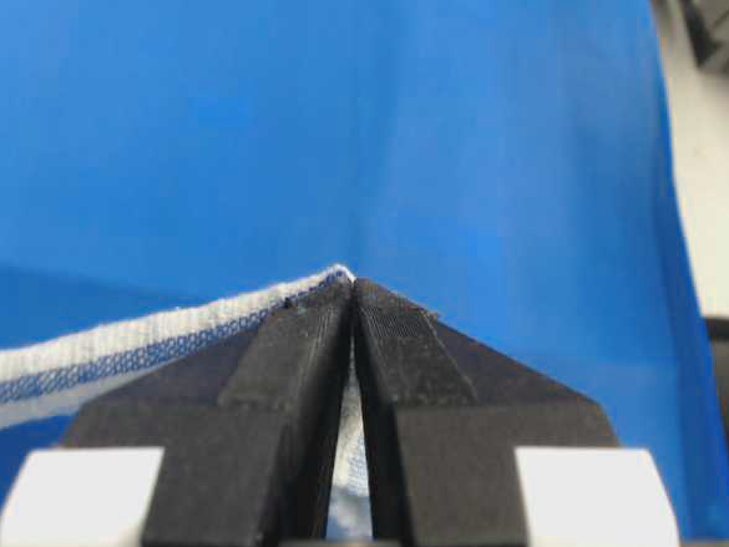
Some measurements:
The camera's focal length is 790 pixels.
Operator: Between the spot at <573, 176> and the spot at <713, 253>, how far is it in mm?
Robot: approx. 1259 millimeters
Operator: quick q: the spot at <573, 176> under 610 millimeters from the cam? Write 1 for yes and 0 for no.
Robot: 1
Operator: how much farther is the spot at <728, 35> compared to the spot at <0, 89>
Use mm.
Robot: approx. 1370 millimeters
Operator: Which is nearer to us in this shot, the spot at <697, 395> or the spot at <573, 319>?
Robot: the spot at <697, 395>
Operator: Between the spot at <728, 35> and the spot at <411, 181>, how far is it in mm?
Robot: approx. 1585 millimeters
